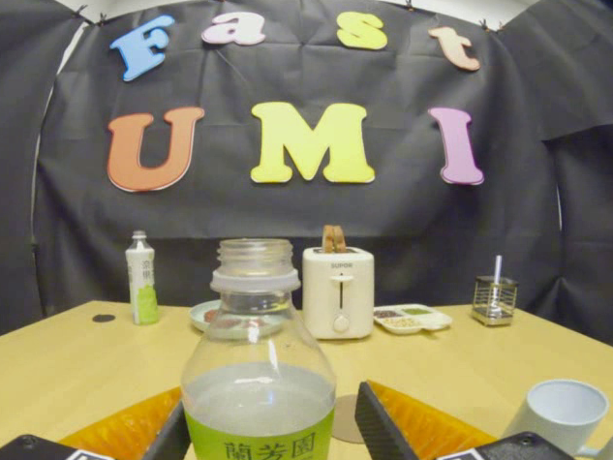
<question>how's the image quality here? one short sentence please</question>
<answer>it's brightly lit but a bit soft and grainy.</answer>
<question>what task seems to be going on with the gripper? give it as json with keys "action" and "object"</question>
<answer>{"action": "grasping or holding", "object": "clear plastic bottle with a green label"}</answer>
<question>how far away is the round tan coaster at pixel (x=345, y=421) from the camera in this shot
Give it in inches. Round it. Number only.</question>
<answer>10</answer>
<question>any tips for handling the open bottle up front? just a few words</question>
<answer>keep it upright, don't squeeze hard</answer>
